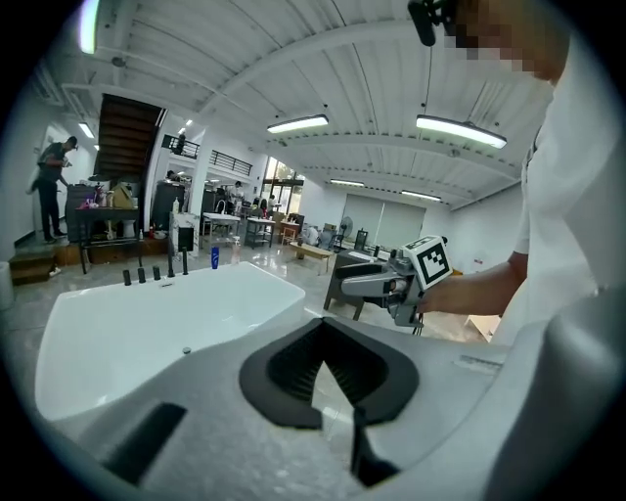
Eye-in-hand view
Relative to the camera, pixel (439, 255) sits at a depth of 20 cm.
The camera sees pixel (340, 155) at a depth of 348 cm.
Checking pixel (355, 181) against pixel (305, 128), the farther from the camera turns out to be pixel (355, 181).
Pixel (404, 255) lies at roughly 25 cm from the camera.
The distance from the camera to pixel (293, 254) is 406 cm.
The camera is separated from pixel (381, 199) by 488 cm.
